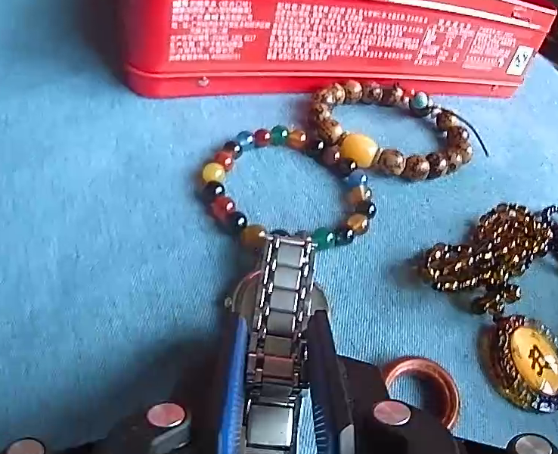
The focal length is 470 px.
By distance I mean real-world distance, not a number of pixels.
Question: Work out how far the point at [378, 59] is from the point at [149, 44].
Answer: 112 mm

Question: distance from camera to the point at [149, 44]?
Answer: 177 mm

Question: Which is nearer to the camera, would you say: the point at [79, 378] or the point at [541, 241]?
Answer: the point at [79, 378]

